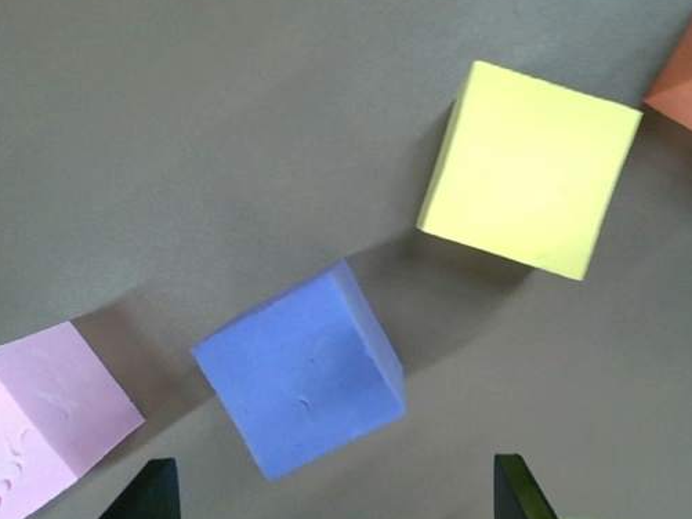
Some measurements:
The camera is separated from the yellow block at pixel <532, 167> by 18 centimetres.
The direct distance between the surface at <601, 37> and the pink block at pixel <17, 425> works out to 29 centimetres.
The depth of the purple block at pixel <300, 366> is 19 centimetres.
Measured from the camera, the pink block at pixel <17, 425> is 21 centimetres away.
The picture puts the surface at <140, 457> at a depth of 27 centimetres.
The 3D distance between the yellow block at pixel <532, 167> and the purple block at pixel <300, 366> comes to 11 centimetres.
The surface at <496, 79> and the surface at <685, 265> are 14 centimetres apart.
